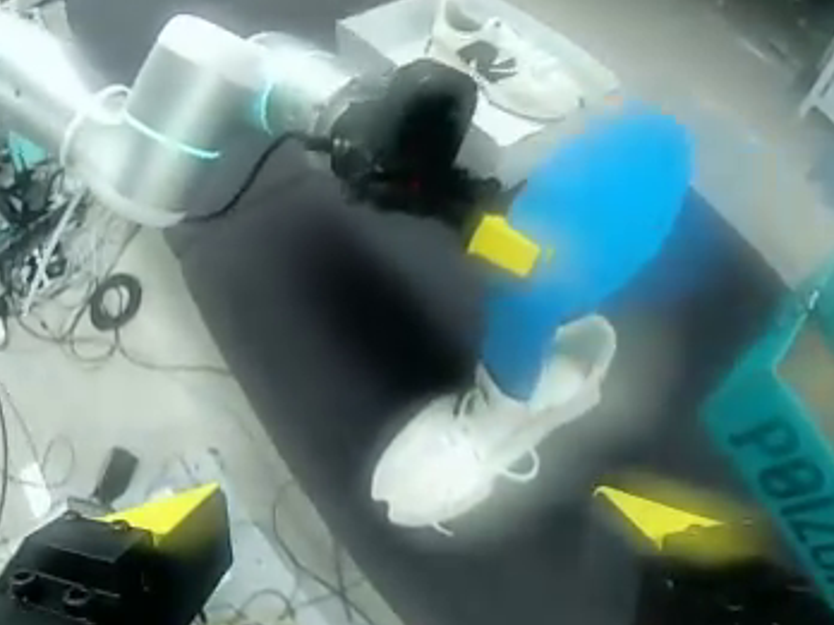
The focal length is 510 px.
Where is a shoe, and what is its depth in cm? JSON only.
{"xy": [470, 439], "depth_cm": 44.2}
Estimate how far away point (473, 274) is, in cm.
62.0
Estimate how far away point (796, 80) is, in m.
2.27
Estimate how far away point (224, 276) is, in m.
0.61
